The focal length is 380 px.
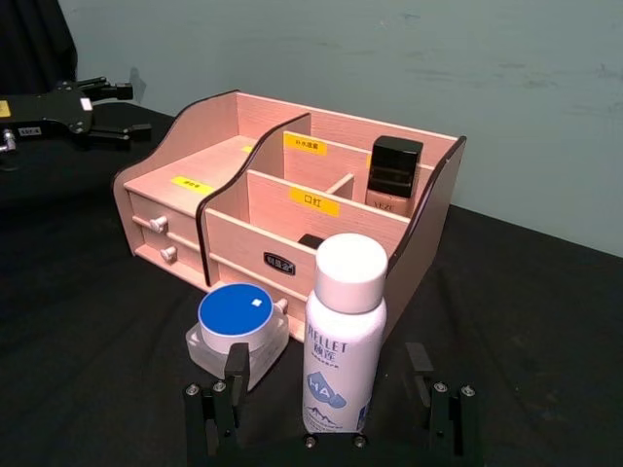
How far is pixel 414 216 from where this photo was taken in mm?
281

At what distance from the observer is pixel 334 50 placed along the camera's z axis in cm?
54.1

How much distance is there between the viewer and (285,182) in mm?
338

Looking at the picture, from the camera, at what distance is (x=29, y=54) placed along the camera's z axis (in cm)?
86.1

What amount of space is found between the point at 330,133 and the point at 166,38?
1.649 feet

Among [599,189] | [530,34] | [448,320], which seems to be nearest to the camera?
[448,320]

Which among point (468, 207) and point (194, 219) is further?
point (468, 207)

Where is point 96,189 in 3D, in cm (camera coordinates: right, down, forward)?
(-29.8, -6.3, 53.5)

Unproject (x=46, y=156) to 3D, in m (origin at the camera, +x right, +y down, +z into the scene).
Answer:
(-0.432, -0.128, 0.625)

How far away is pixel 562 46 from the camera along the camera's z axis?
0.392 metres

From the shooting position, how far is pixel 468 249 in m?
0.434

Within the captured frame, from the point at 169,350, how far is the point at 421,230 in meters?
0.226

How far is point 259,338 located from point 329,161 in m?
0.186

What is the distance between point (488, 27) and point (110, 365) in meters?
0.502

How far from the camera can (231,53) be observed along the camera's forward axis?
0.652 m

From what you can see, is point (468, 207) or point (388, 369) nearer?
point (388, 369)

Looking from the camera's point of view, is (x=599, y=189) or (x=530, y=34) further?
(x=599, y=189)

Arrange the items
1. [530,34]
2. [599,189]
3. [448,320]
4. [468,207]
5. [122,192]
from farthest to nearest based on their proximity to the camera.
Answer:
1. [468,207]
2. [599,189]
3. [530,34]
4. [122,192]
5. [448,320]

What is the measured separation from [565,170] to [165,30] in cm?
70.5

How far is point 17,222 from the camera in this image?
1.511ft

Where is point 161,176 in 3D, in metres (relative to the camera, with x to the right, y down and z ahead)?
(-0.149, -0.058, 0.387)

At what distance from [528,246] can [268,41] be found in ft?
1.562

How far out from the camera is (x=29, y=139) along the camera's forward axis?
1.249 feet
